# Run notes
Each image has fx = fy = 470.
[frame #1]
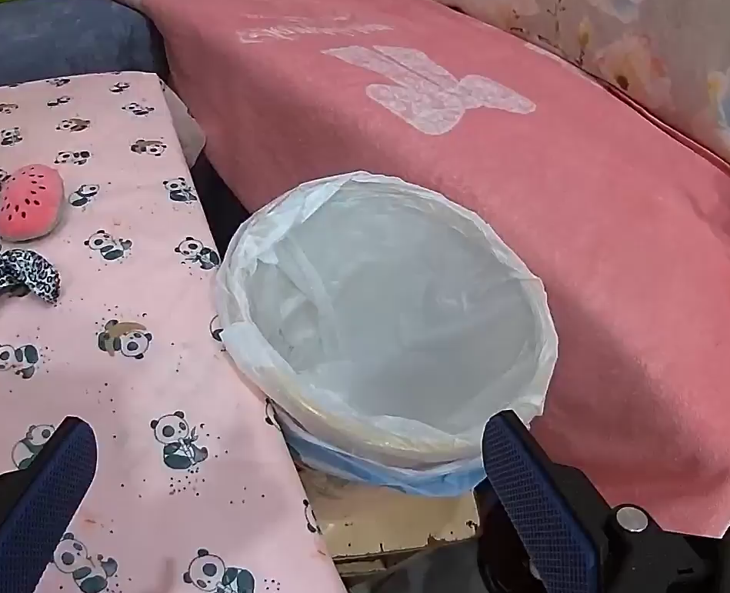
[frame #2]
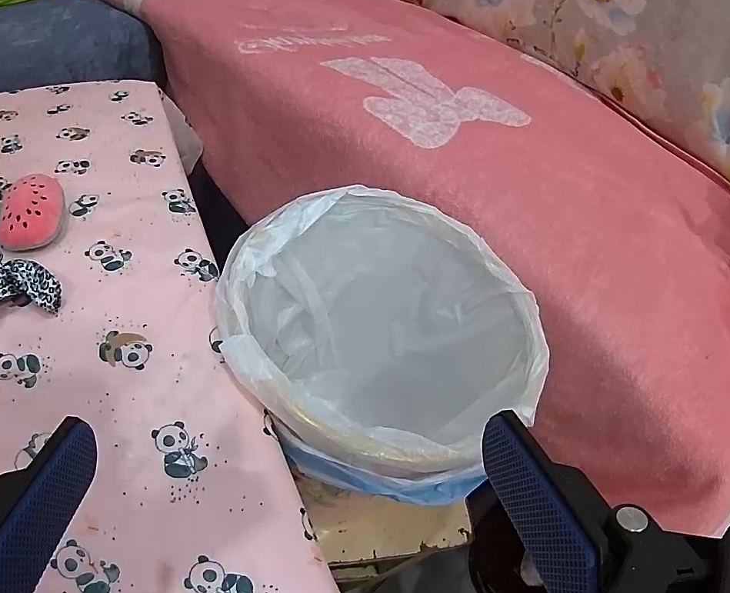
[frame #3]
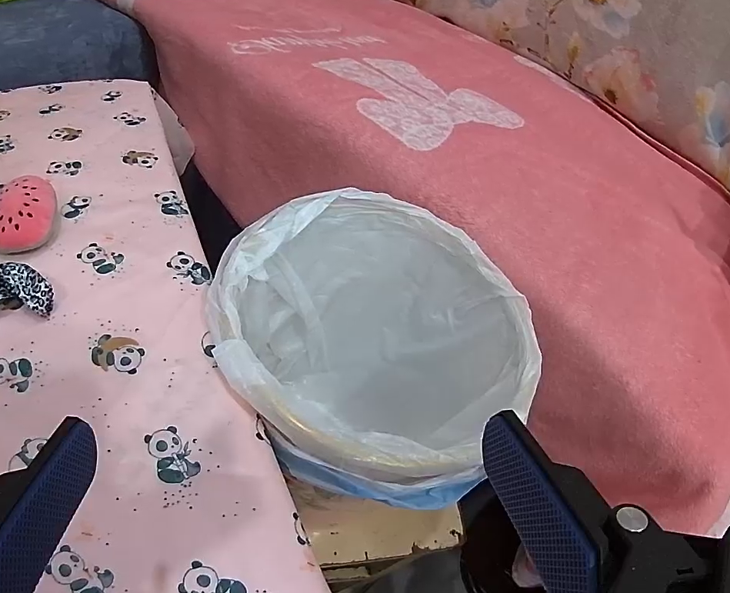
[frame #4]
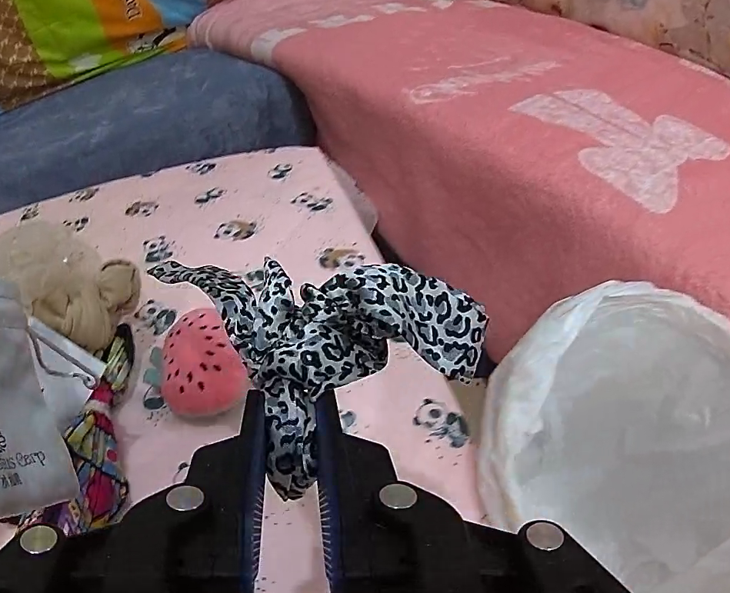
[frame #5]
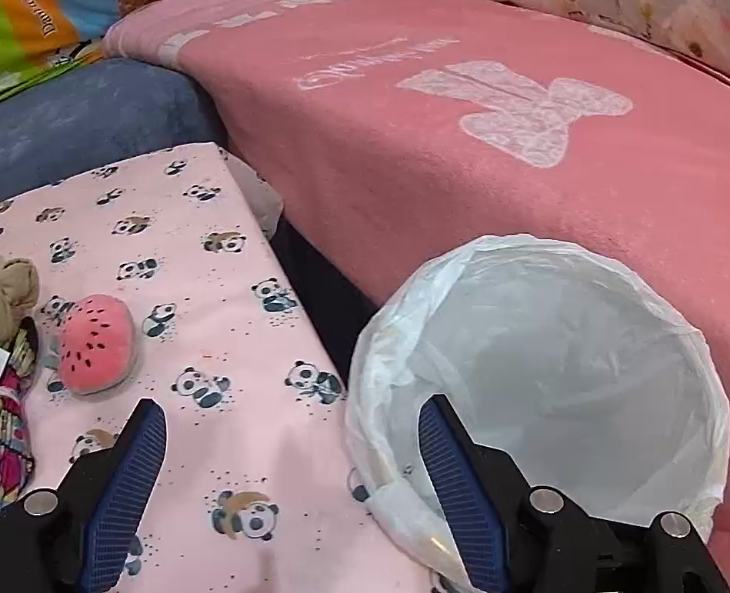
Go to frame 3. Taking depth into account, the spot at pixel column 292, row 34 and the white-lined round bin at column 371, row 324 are 45.5 cm apart.
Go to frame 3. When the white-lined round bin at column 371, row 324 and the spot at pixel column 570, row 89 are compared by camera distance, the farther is the spot at pixel column 570, row 89.
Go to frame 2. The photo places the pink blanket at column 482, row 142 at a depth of 53.3 cm.
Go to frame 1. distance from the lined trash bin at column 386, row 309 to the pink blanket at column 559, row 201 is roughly 21.5 cm
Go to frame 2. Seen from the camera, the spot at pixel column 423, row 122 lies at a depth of 51.7 cm.
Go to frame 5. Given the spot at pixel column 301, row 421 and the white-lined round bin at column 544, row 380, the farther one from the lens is the white-lined round bin at column 544, row 380.
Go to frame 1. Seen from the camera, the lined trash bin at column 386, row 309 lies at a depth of 50.6 cm.
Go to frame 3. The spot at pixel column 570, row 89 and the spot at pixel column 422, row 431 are 77.6 cm apart.
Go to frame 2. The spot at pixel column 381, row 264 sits 47.1 cm from the camera.
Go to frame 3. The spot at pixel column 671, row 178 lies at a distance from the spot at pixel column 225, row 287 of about 77.4 cm.
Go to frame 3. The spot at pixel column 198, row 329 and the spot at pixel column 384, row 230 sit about 20.7 cm from each other.
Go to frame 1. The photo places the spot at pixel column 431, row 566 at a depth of 91.5 cm.
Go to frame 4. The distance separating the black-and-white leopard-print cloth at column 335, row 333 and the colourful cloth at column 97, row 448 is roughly 19.6 cm.
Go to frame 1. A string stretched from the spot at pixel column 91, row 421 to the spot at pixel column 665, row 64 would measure 104.2 cm.
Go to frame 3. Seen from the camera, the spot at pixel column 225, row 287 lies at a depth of 31.2 cm.
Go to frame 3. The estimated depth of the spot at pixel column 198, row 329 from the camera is 30.5 cm.
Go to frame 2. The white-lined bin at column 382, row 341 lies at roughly 52.4 cm from the camera.
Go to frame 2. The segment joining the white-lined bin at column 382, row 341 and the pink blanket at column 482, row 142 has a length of 25.9 cm.
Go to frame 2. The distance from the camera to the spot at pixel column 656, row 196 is 59.1 cm.
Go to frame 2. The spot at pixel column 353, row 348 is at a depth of 53.9 cm.
